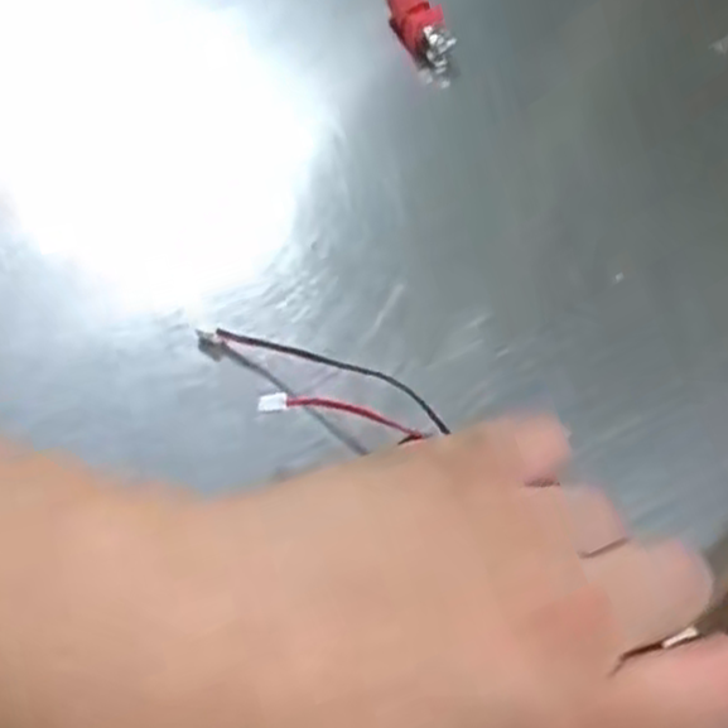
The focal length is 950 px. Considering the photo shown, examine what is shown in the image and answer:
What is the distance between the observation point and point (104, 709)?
0.620ft

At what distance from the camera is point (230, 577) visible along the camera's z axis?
0.600ft

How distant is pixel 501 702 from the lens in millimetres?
194

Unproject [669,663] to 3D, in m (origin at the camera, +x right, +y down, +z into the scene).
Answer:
(0.067, 0.066, 0.211)

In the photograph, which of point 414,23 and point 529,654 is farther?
point 414,23

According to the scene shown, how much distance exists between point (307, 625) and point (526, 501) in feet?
0.212

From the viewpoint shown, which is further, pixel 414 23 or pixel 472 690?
pixel 414 23

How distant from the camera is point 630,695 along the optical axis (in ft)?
0.671

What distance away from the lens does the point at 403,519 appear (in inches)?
7.94

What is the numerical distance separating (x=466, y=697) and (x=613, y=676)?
3.6cm

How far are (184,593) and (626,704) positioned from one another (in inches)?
3.80

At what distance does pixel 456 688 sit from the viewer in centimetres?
19.2

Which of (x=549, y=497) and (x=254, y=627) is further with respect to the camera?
(x=549, y=497)

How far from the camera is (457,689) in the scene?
193mm

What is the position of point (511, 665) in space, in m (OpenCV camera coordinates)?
(0.030, 0.062, 0.196)

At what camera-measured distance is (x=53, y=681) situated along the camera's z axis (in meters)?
0.190

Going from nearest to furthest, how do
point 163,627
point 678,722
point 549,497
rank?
point 163,627 < point 678,722 < point 549,497

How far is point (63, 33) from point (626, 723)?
0.610 m

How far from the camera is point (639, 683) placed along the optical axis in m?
0.207

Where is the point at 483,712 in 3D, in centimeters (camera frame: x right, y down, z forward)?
(2.4, 7.0, 19.4)

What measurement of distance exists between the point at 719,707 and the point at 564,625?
0.040 metres

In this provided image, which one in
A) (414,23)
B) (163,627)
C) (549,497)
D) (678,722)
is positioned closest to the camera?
(163,627)
